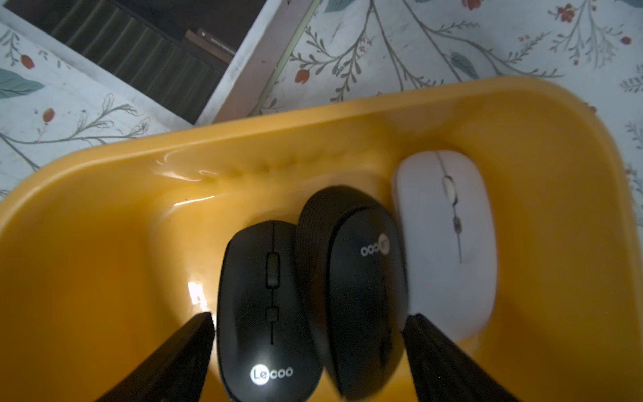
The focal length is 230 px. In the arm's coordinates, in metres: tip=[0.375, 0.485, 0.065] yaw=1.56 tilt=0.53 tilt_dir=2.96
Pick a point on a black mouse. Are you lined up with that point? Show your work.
Black mouse: pixel (271, 367)
Spot straight below the gripper: (314, 325)
Error right in the image ≈ -0.018 m
Error up in the image ≈ -0.023 m
Image right, in the arm's axes = (cos(yaw), sin(yaw)) = (cos(1.56), sin(1.56)) = (0.011, 1.000)
Image up, in the arm's axes = (-sin(yaw), cos(yaw)) = (-1.000, 0.011)
Move = error right * image right + error up * image up = -0.018 * (0.011, 1.000) + (-0.023) * (-1.000, 0.011) = (0.023, -0.018) m
Target = tip + move = (0.375, 0.485) + (0.023, -0.018) = (0.398, 0.467) m
Distance to move = sqrt(0.023^2 + (-0.018)^2) = 0.029 m
Lined up (within 0.02 m)? 0.029 >= 0.02, so no
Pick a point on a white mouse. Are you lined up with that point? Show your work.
White mouse: pixel (443, 208)
Spot straight below the gripper: (314, 325)
Error right in the image ≈ 0.074 m
Error up in the image ≈ 0.047 m
Image right, in the arm's axes = (cos(yaw), sin(yaw)) = (cos(1.56), sin(1.56)) = (0.011, 1.000)
Image up, in the arm's axes = (-sin(yaw), cos(yaw)) = (-1.000, 0.011)
Move = error right * image right + error up * image up = 0.074 * (0.011, 1.000) + 0.047 * (-1.000, 0.011) = (-0.046, 0.075) m
Target = tip + move = (0.375, 0.485) + (-0.046, 0.075) = (0.329, 0.560) m
Distance to move = sqrt((-0.046)^2 + 0.075^2) = 0.088 m
Lined up (within 0.02 m)? 0.088 >= 0.02, so no
